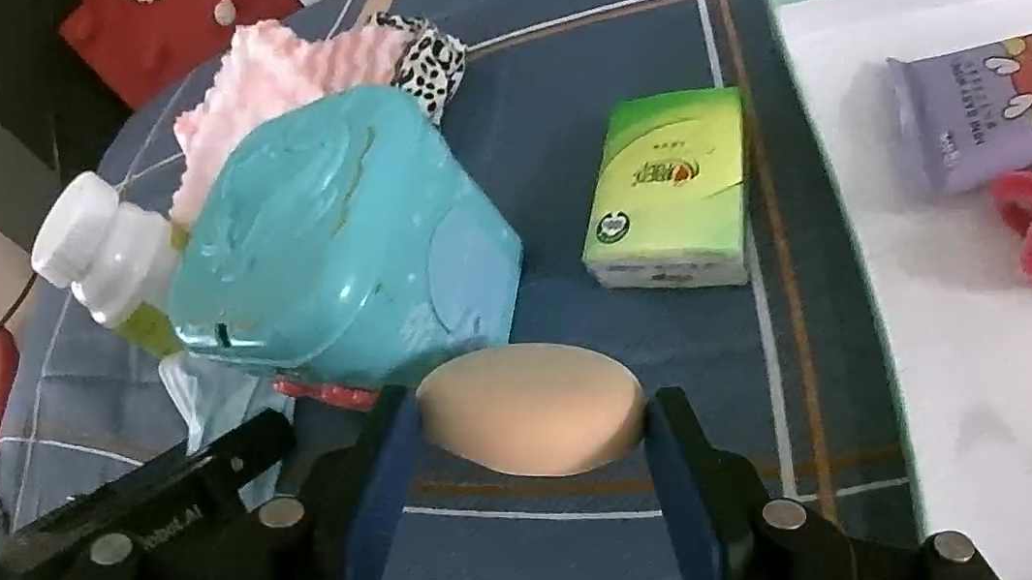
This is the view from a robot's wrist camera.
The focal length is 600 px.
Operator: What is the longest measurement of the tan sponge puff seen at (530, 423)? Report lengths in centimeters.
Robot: It measures roughly 4.3 centimeters.
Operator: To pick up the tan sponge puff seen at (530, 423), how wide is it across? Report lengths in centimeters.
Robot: Just about 2.6 centimeters.
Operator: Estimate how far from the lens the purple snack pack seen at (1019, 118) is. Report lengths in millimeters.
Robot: Maybe 126 millimeters.
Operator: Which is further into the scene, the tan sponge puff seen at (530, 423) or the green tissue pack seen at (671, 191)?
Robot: The green tissue pack is the more distant one.
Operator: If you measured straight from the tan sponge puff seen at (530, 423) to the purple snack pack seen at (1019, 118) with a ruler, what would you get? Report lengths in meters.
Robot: My estimate is 0.160 meters.
